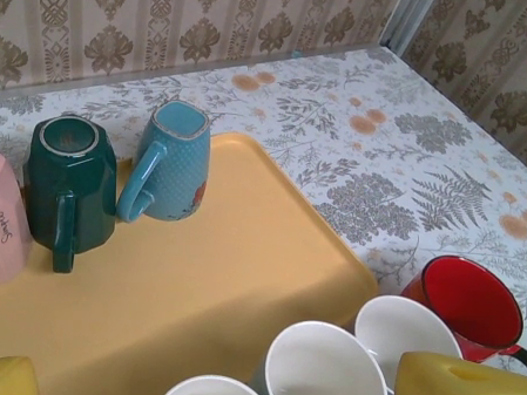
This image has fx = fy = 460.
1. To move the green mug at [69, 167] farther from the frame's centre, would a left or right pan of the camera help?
right
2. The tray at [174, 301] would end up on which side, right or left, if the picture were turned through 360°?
left
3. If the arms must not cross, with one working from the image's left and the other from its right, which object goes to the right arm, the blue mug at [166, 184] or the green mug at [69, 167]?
the blue mug
